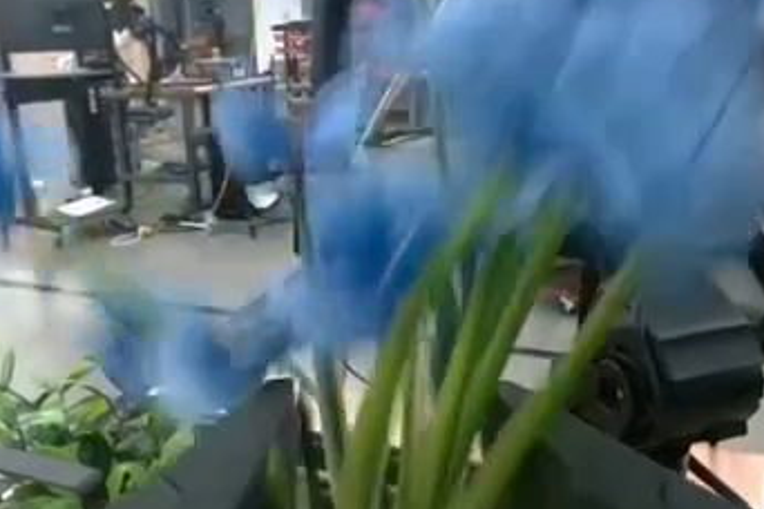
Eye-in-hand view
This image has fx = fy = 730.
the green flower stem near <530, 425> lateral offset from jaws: 1.5 cm to the right
